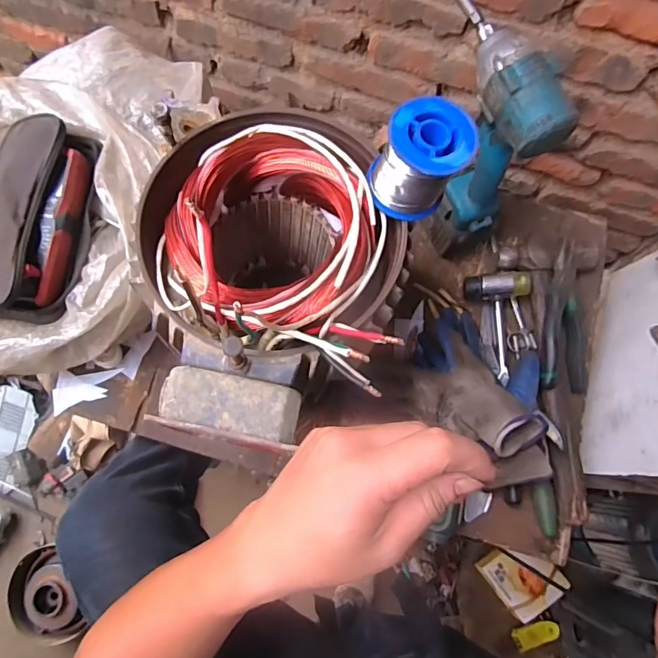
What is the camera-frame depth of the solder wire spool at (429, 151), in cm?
35.2
